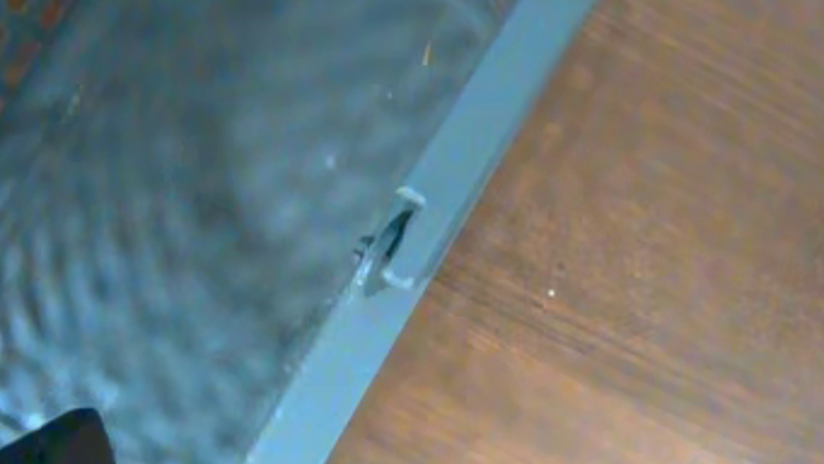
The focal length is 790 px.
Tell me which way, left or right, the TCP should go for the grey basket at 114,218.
Left, I think.

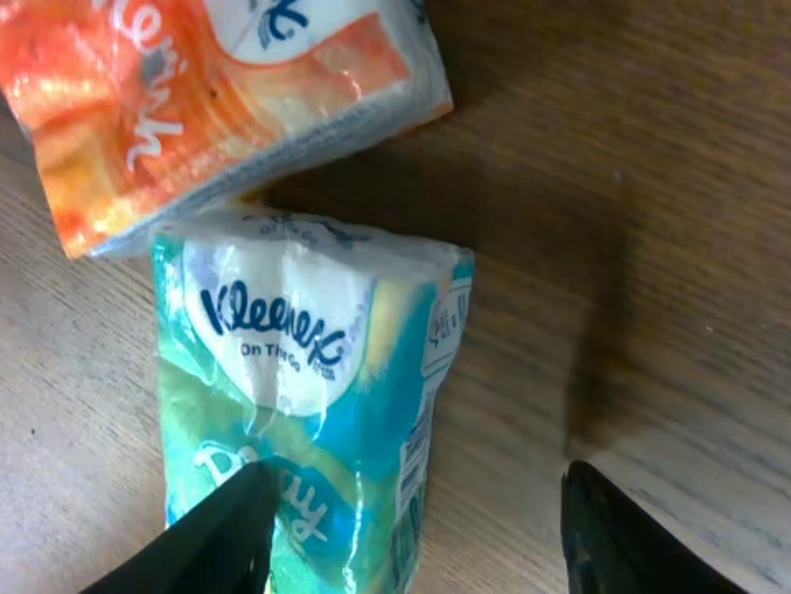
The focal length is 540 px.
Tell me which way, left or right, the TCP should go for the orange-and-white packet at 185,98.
Left, I think.

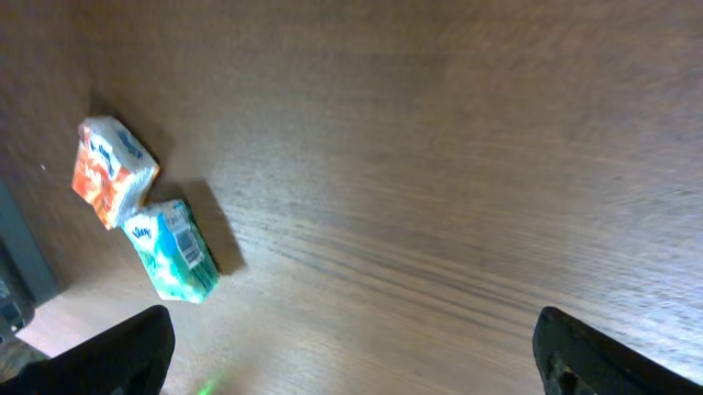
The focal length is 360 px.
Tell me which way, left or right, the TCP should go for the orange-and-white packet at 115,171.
Left, I think.

